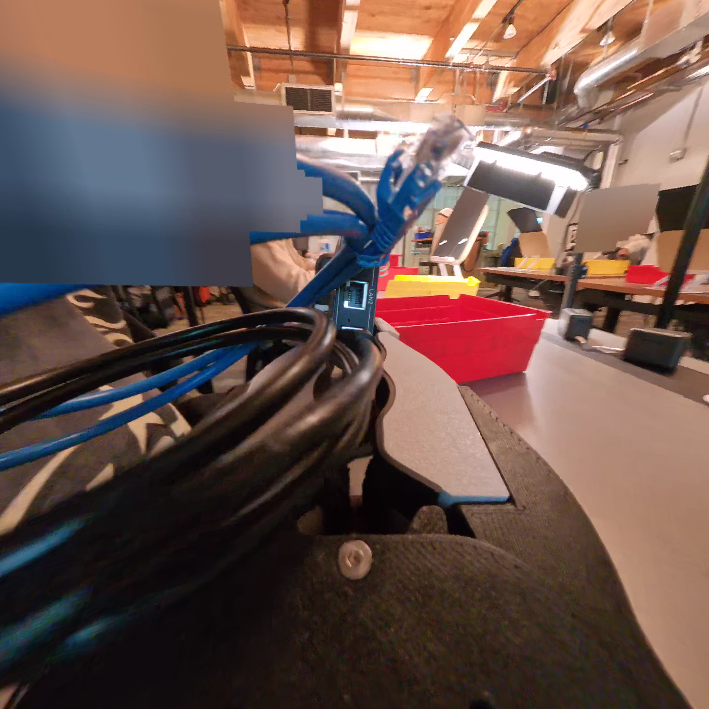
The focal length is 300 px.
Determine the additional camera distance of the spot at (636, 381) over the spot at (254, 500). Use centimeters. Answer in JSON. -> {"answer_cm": 40.4}
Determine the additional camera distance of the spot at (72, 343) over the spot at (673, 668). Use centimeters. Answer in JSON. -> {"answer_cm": 5.0}
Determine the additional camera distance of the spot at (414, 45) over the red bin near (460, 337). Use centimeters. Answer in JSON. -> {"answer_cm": 343.3}
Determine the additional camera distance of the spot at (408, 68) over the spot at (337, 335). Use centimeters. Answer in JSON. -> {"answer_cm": 415.6}
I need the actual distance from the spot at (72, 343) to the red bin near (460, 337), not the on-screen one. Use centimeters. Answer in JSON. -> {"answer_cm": 39.4}
